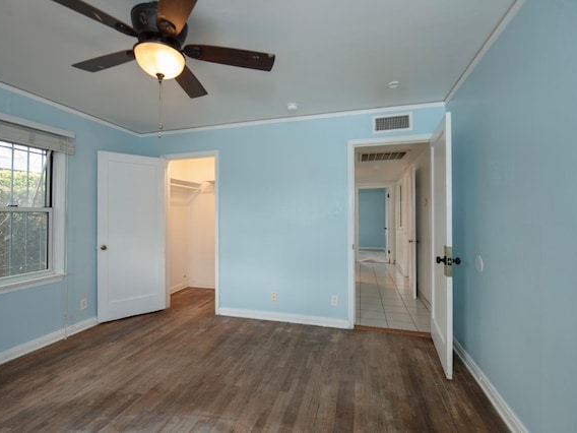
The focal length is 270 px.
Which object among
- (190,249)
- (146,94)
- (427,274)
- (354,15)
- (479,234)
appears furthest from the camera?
(190,249)

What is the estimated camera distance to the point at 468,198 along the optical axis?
226 centimetres

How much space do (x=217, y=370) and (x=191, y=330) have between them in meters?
0.91

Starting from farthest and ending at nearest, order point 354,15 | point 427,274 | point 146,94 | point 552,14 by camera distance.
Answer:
point 427,274, point 146,94, point 354,15, point 552,14

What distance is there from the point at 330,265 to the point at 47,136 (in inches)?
130

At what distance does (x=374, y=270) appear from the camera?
6593mm

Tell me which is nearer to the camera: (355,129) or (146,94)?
(146,94)

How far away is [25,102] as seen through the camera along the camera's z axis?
2.46 metres

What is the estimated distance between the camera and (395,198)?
7.39m

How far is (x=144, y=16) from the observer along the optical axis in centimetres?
136

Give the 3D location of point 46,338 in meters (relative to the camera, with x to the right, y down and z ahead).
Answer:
(-2.45, 1.24, 2.60)

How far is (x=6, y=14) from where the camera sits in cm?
154

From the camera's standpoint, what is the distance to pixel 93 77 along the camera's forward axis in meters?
2.26

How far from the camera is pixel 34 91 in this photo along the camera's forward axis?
2464 millimetres

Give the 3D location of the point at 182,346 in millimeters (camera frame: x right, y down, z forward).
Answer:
(-1064, 1291, 2610)

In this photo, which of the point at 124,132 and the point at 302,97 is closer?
the point at 302,97

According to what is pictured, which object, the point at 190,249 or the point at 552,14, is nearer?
the point at 552,14

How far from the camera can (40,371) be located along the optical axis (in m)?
2.14

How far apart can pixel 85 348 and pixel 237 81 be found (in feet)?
9.67

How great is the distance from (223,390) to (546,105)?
102 inches

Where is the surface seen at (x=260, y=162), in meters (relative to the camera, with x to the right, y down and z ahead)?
(-0.36, -0.69, 3.36)

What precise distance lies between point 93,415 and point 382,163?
5.20 meters

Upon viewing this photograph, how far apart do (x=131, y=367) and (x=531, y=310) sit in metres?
2.86
